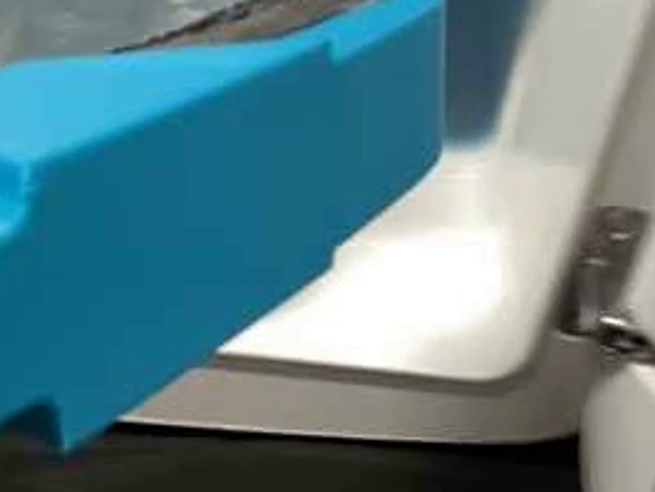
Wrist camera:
> From the camera's point of view, is the spot at pixel [465, 150] or the spot at pixel [440, 383] farther away?
the spot at pixel [465, 150]
> How far away does the spot at pixel [490, 3] sit from the point where this was shot? I need it in cm.
33.7 cm
> does the spot at pixel [231, 403] exceed 43 cm in distance from the camera
no
> Measure the spot at pixel [231, 403] to the spot at pixel [160, 490], straight line. I need it in cm.
2.3 cm
> Find the depth of the spot at pixel [465, 431]. I need it in cm.
25.0 cm
> Distance, the spot at pixel [442, 314] to the spot at pixel [440, 383]? I need it in cm.
1.9 cm
> How far would I have to move to get from the spot at pixel [465, 431] to the spot at pixel [490, 3] in a straight line? I need it in cm.
14.9 cm
> 42 cm: is the spot at pixel [442, 314] farther than that from the camera?
no
